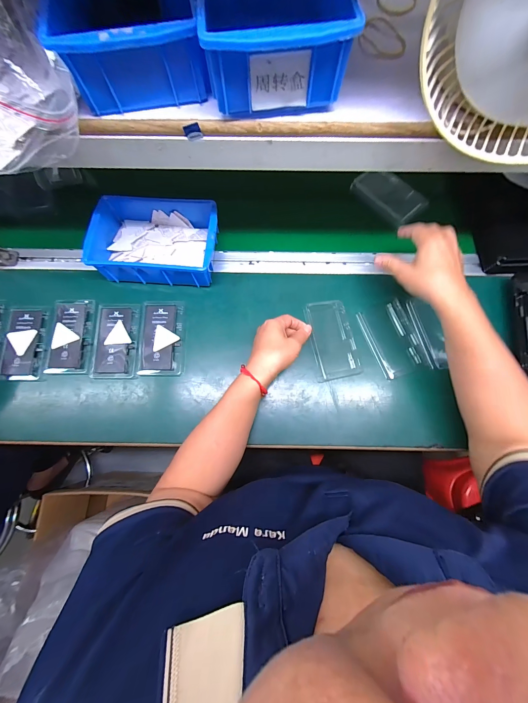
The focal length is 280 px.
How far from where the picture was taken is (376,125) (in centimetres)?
28.6

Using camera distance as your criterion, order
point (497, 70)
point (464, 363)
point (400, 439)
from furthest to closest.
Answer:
point (400, 439), point (464, 363), point (497, 70)

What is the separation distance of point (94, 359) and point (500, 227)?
2.411 ft

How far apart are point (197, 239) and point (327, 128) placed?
0.890ft

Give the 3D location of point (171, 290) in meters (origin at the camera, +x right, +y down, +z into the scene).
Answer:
(-0.163, -0.109, 0.486)

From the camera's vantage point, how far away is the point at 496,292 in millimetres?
476

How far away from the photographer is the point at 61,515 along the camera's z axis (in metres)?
0.74

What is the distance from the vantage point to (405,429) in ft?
1.44

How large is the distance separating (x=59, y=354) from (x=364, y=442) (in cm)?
51.5

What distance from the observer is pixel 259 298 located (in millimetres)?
482

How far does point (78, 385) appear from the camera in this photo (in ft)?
1.50

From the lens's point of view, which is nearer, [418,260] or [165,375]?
[418,260]

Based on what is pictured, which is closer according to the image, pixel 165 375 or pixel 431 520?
pixel 431 520

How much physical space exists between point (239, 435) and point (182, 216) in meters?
0.38

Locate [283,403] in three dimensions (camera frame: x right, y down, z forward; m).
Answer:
(0.032, 0.083, 0.445)

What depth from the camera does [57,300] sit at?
0.47m

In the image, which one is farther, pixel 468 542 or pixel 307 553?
pixel 468 542

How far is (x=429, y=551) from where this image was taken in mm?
192

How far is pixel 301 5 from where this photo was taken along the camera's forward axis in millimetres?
325

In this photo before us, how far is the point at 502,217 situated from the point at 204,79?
526 mm

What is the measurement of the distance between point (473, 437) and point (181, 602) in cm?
39.3

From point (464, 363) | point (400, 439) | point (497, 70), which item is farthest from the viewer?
point (400, 439)

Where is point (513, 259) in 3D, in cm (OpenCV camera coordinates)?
(42.8, -15.7, 47.1)
